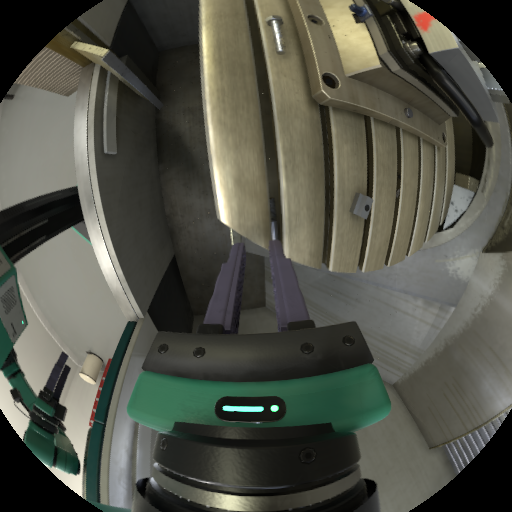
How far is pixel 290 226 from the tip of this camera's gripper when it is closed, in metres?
0.046

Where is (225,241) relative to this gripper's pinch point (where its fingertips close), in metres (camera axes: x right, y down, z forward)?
(-0.139, -0.059, 0.633)

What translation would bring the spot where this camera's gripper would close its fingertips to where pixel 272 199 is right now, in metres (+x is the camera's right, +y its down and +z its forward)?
(0.016, -0.053, 0.012)

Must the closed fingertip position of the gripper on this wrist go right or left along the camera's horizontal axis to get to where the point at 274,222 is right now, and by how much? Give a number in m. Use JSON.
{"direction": "right", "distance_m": 0.019}

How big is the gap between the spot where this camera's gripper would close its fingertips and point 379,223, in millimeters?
176

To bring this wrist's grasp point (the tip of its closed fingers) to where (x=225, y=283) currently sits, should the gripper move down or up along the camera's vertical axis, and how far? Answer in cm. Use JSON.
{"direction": "down", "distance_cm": 2.3}

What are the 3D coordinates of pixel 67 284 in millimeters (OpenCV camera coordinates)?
(-1711, 259, 965)

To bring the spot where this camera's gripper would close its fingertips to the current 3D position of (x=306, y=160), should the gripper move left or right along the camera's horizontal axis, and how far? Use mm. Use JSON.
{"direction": "right", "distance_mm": 49}

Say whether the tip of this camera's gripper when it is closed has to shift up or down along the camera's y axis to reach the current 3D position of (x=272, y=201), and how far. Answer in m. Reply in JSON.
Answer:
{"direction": "up", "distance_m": 0.051}

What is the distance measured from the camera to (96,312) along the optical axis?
1.140m

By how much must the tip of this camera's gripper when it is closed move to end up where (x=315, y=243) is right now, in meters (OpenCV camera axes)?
(0.067, -0.008, 0.031)

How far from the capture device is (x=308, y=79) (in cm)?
11.4

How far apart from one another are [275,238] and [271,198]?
4.6 cm

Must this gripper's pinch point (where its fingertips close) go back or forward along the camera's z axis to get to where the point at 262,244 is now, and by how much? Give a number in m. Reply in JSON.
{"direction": "forward", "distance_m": 0.020}

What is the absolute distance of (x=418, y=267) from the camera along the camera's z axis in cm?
31.3

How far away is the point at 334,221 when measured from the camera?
0.630 feet

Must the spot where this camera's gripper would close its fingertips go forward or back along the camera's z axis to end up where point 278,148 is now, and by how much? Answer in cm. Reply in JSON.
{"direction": "back", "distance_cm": 2.0}

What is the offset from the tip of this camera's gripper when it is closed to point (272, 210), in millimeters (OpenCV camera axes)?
(16, -42, 18)
